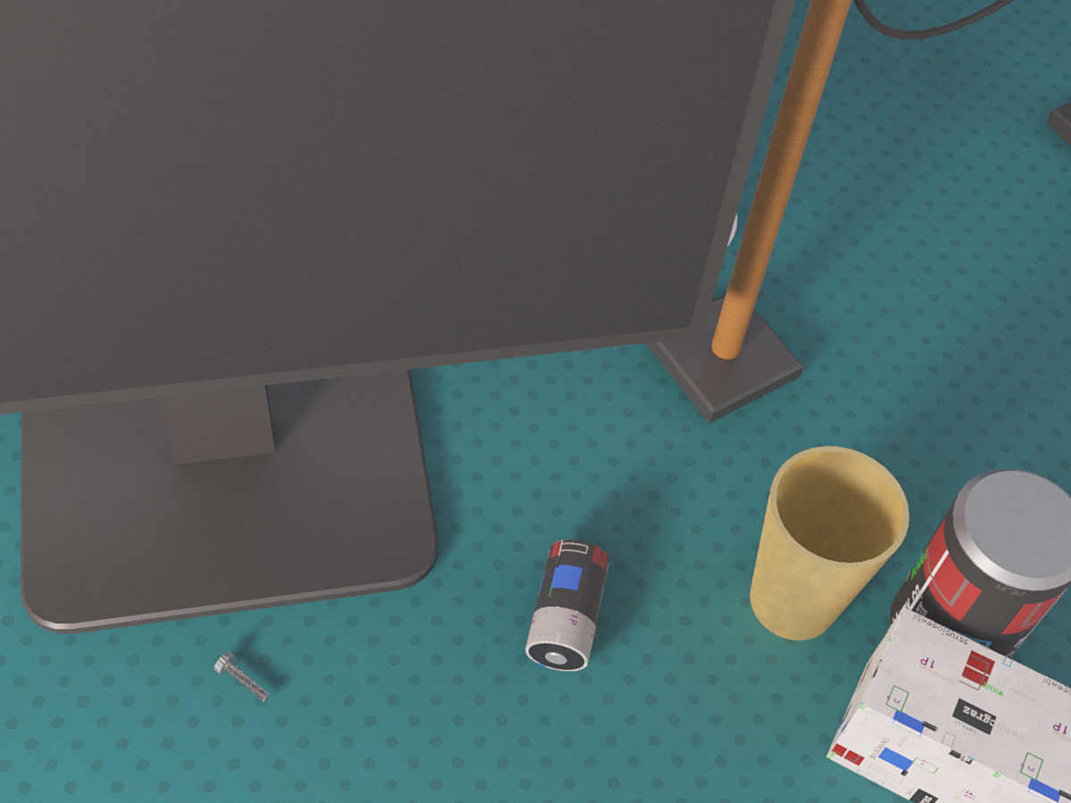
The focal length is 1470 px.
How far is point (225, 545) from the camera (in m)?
0.788
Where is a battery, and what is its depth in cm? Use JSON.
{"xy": [568, 605], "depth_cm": 75.7}
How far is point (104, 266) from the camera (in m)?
0.651
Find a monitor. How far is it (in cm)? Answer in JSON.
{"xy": [327, 253], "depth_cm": 67.2}
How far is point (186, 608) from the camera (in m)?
0.767
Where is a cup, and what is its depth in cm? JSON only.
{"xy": [830, 525], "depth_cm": 78.0}
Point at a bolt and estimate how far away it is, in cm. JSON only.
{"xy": [229, 667], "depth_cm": 75.2}
